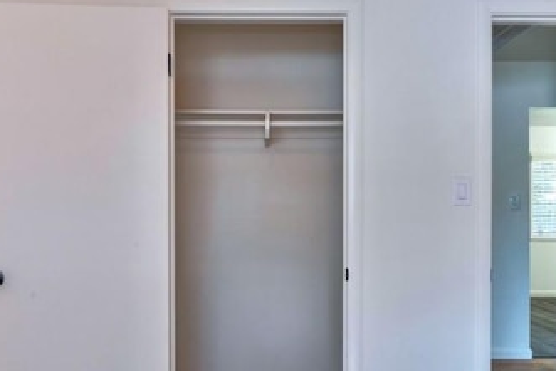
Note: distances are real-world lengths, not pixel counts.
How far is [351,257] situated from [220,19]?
1.21 meters

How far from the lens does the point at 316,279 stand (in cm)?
309

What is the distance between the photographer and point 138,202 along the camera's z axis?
213 cm

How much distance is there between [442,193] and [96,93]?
154cm

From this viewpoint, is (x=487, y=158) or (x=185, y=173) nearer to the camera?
(x=487, y=158)

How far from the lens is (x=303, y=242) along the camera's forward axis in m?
3.12

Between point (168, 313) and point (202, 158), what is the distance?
1.22 metres

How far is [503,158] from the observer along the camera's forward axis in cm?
424

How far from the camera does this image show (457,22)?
7.52 feet

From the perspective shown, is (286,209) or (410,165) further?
(286,209)

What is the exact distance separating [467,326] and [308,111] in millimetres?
1497

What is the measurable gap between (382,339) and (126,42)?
168 cm

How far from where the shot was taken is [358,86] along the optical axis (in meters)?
2.26

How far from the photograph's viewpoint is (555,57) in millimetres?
4224

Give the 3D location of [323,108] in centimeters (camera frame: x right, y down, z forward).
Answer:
(28, -46, 317)

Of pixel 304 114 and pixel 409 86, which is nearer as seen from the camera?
pixel 409 86

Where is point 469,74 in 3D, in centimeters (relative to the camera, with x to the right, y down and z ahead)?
(84, -47, 226)

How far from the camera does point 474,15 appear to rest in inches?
90.4

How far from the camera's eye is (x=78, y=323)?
2.06 meters

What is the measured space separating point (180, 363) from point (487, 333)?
1.83m

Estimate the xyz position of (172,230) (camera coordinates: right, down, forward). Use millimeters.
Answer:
(-468, 207, 2206)
